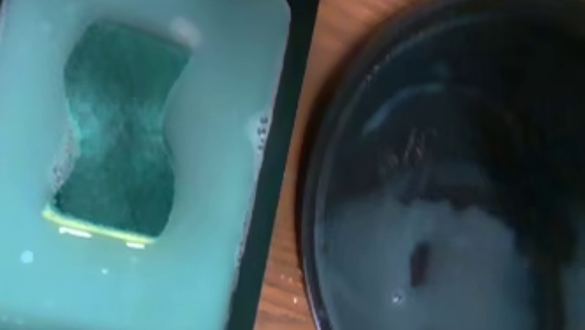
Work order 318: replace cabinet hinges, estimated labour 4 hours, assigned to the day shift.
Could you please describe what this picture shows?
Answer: A green sponge with a yellow edge sits in a dark-rimmed rectangular container of cloudy liquid, next to a round black vessel on a brown wood-like surface.
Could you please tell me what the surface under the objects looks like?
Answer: Brown and wood-like
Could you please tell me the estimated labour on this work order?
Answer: 4 hours
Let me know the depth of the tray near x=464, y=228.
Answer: Looks like 401 mm.
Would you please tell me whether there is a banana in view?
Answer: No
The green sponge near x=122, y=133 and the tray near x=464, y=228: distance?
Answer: My estimate is 238 mm.
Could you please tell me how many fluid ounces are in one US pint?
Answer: There are 16 US fluid ounces in one US pint.
